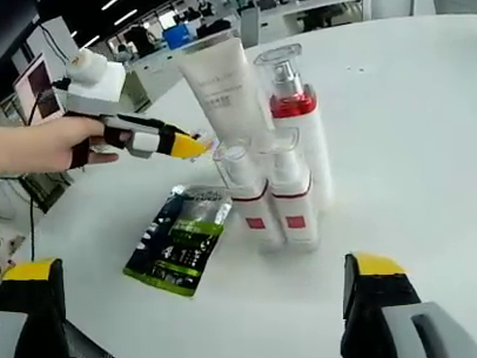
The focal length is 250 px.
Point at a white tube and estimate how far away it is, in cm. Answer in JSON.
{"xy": [219, 73], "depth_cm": 19.5}
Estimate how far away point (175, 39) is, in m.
2.754
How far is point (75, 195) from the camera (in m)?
0.549
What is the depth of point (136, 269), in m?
0.276
